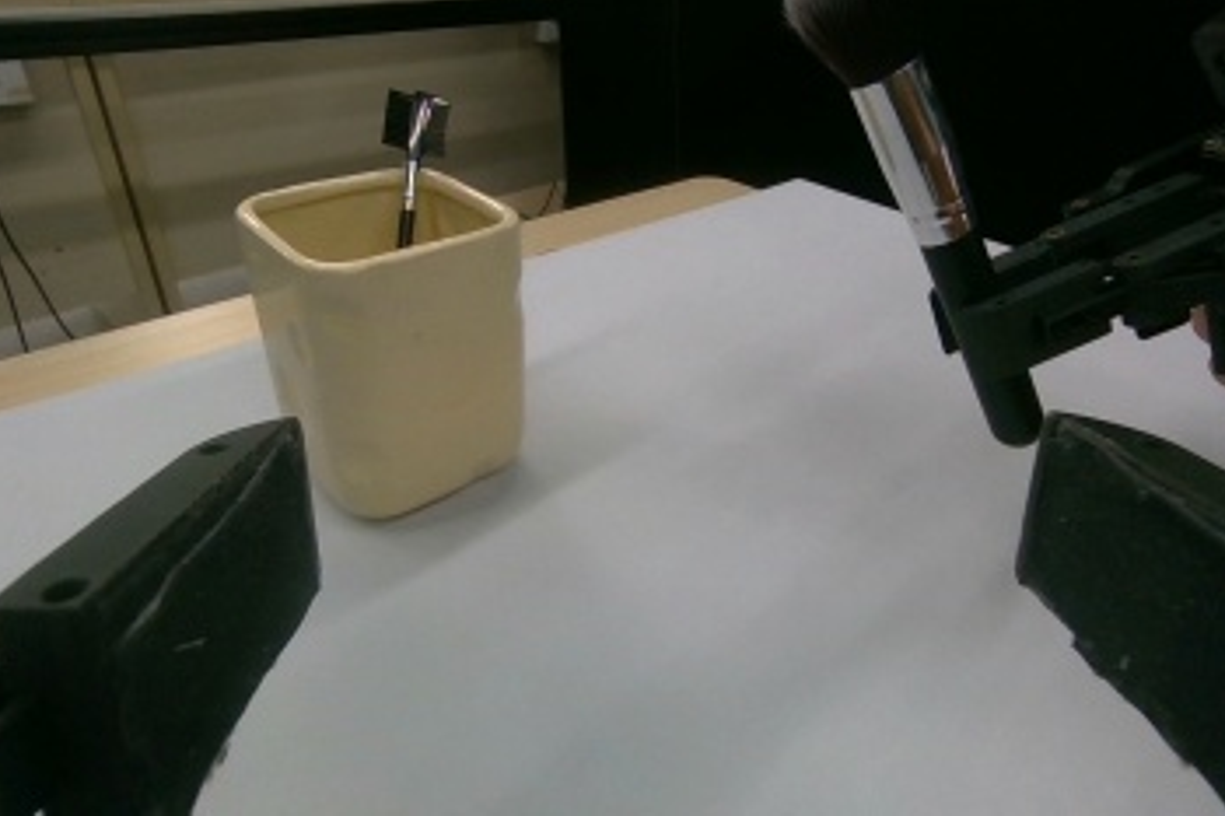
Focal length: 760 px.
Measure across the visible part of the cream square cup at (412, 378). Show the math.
Actual span ≈ 12.8 cm
Edge pixels: (367, 177), (438, 495)
Span in the image = sqrt((438 - 367)^2 + (495 - 177)^2) = 326 px
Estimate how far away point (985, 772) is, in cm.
21.5
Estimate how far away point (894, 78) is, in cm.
19.3
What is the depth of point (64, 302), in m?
1.298
